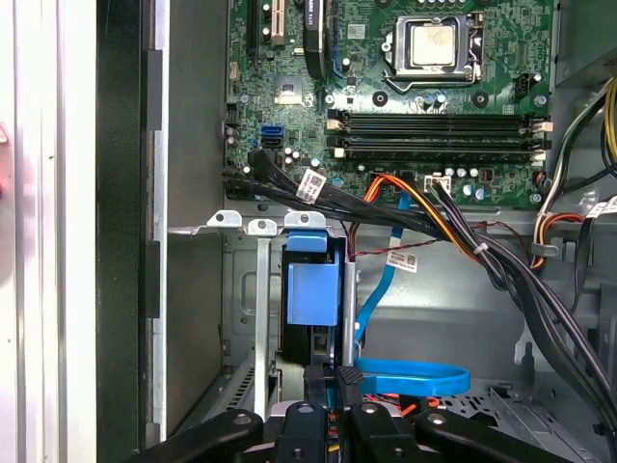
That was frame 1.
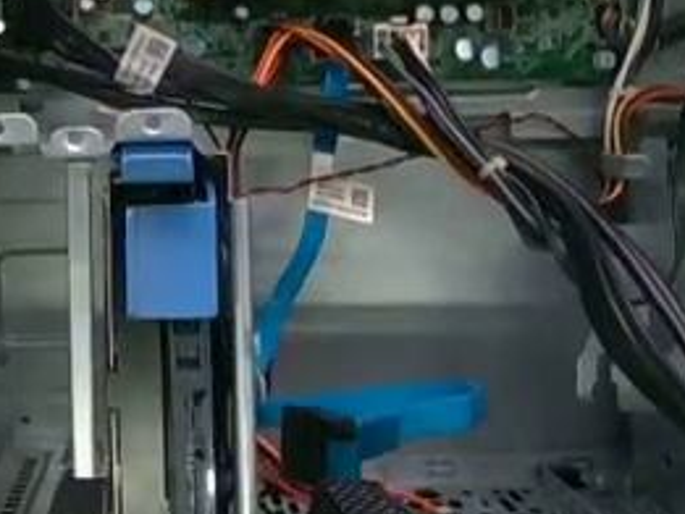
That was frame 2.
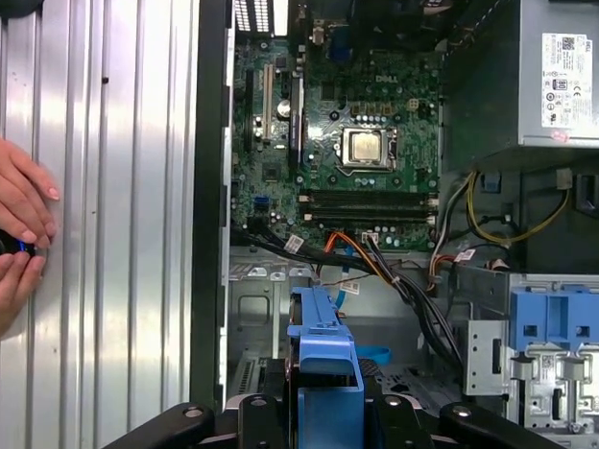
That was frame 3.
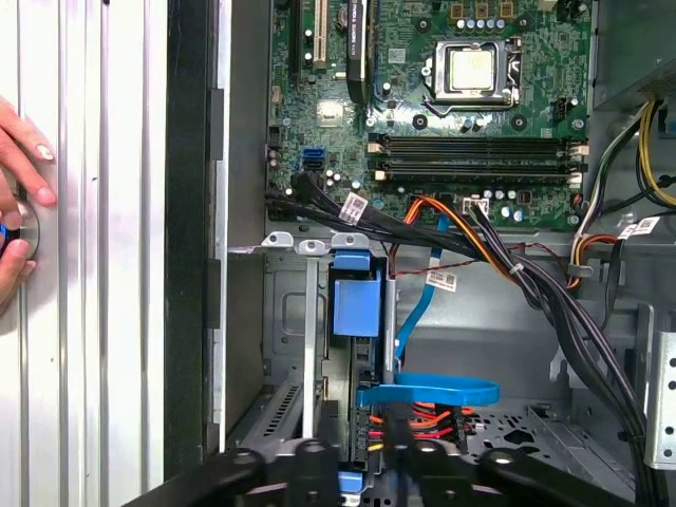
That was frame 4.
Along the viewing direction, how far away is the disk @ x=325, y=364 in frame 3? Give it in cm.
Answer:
12.8 centimetres
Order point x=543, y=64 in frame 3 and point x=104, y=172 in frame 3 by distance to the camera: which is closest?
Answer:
Point x=543, y=64 in frame 3
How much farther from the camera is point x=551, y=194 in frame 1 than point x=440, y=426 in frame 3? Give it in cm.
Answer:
16.3 centimetres
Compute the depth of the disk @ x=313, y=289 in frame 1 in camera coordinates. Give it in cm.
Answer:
16.2 centimetres
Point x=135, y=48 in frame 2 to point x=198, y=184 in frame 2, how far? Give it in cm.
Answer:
7.3 centimetres
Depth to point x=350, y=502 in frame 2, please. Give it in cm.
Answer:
15.1 centimetres
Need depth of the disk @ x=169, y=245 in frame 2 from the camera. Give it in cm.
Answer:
23.9 centimetres
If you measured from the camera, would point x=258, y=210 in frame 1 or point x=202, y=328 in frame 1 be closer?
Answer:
Point x=202, y=328 in frame 1
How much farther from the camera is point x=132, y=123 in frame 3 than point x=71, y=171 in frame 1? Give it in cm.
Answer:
12.1 centimetres
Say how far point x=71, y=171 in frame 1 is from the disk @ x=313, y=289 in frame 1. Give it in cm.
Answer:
28.7 centimetres
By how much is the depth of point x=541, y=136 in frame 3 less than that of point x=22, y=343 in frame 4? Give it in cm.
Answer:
7.5 centimetres
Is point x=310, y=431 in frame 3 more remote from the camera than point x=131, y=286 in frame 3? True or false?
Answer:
False
